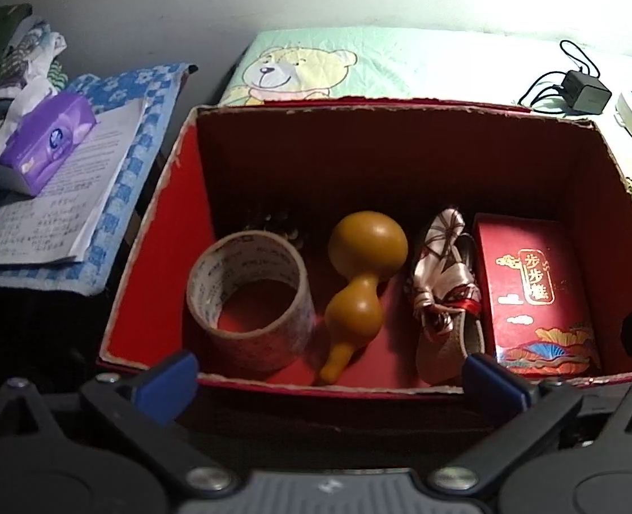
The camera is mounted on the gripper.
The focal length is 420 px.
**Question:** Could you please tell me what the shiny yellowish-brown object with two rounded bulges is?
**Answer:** A gourd.

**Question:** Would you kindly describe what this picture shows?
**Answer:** A gripper is in front of a large red box holding a roll of tape, a gourd, a shoe and a smaller red box, with a patterned green cover behind it and papers to the left.

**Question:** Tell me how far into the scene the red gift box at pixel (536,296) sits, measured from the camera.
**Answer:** Around 10.1 inches.

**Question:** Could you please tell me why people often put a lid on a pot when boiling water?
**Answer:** A lid keeps the heat in, so the water boils faster.

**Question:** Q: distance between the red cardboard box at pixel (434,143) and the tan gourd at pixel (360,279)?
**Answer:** Around 4.2 inches.

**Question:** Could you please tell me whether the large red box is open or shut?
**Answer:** It is open.

